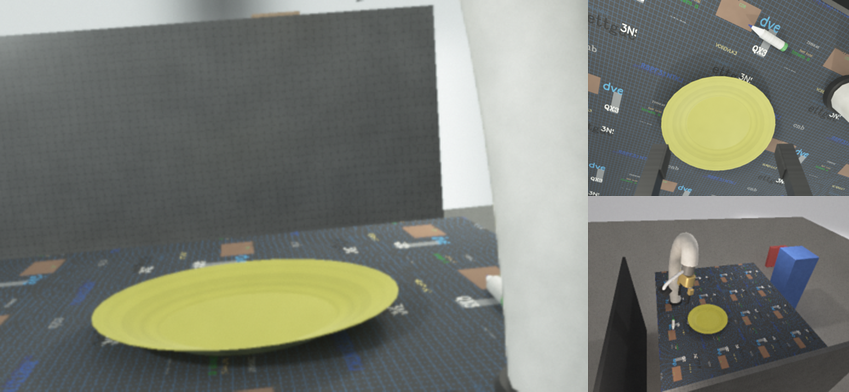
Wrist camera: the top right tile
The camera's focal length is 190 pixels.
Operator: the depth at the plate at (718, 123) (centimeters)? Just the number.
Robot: 43.6
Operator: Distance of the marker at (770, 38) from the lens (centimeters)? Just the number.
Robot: 34.1
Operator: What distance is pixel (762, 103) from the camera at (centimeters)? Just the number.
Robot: 39.9
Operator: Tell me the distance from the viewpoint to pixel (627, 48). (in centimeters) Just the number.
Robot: 35.5
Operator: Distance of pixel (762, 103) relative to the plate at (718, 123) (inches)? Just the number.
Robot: 4.5
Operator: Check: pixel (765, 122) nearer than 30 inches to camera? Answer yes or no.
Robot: Yes
